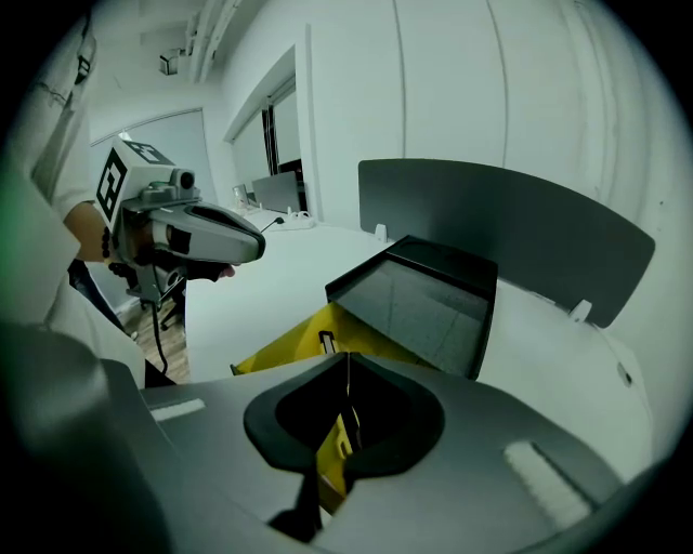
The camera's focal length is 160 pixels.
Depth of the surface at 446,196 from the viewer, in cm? The surface at 446,196 sits about 34 cm away.
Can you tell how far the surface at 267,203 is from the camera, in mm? About 1127 mm.
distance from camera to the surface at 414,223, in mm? I'd say 433 mm.
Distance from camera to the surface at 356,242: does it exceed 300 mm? yes
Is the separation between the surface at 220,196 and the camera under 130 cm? no
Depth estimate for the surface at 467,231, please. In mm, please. Around 339 mm.
